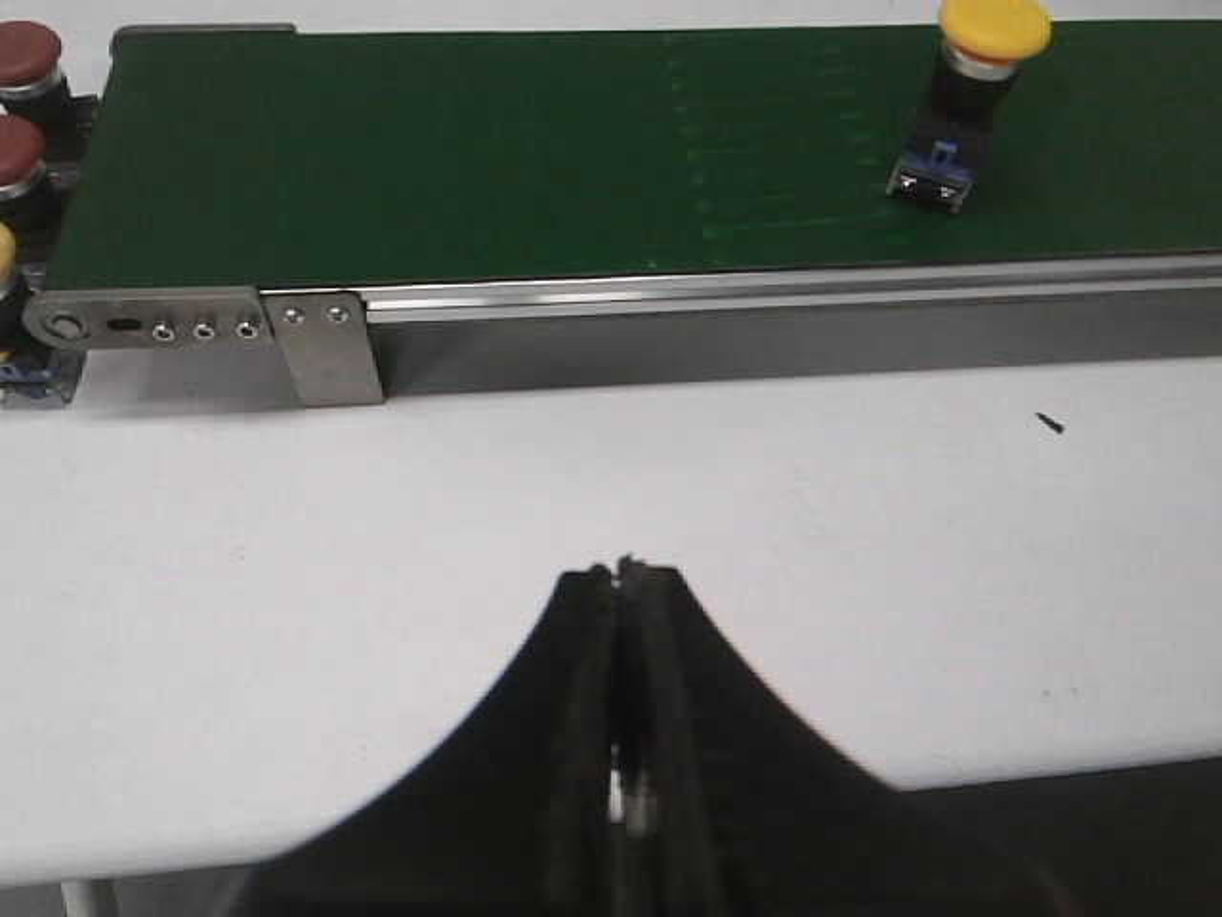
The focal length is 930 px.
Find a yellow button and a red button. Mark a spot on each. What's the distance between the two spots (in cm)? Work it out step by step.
Yellow button: pixel (999, 29), depth: about 32.4 cm
Red button: pixel (23, 144), depth: about 36.2 cm
Difference in the image plane: about 36.0 cm
Depth difference = 36.2 - 32.4 = 3.8 cm
Total distance = sqrt(difference in the image plane^2 + depth difference^2) = sqrt(36.0^2 + 3.8^2) = 36.2 cm
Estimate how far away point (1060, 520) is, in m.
0.38
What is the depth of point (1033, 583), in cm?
36.0
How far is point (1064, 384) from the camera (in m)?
0.42
